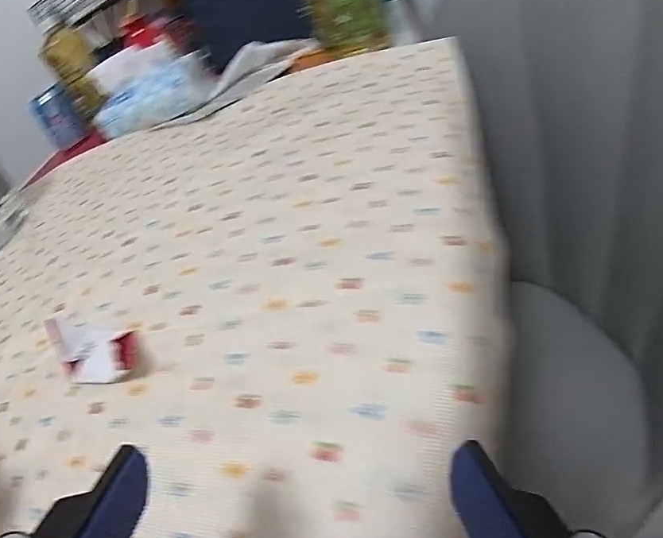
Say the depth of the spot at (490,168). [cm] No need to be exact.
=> 54
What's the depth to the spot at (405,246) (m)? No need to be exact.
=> 0.24
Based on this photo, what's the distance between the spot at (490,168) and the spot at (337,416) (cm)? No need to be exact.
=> 44
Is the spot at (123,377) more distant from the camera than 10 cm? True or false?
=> true
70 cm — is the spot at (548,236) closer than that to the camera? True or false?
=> true
